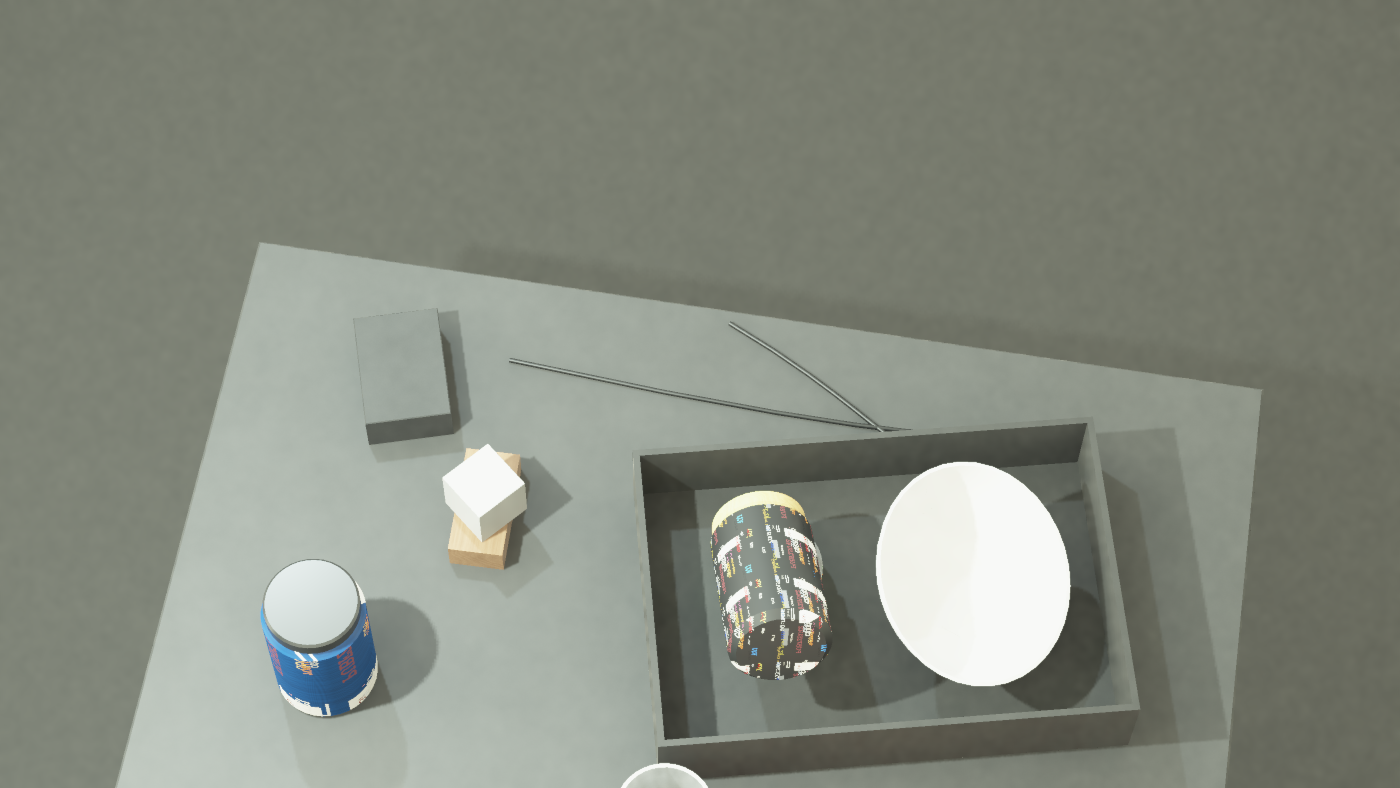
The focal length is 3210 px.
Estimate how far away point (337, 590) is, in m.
2.492
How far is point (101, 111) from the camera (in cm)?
369.0
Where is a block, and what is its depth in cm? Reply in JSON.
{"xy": [485, 493], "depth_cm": 260.3}
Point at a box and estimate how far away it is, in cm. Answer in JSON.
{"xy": [403, 376], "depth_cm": 269.4}
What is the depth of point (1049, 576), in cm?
259.6
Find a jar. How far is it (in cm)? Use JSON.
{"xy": [319, 637], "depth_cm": 247.4}
